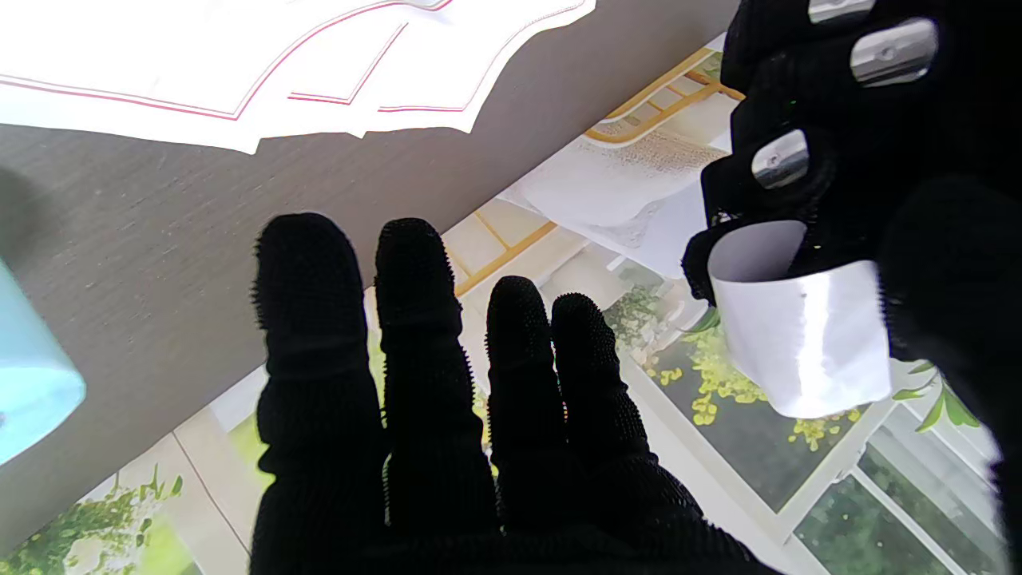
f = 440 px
how long the label in real life
0.043 m
How far does the label lie from the point of view of this shot?
0.084 m
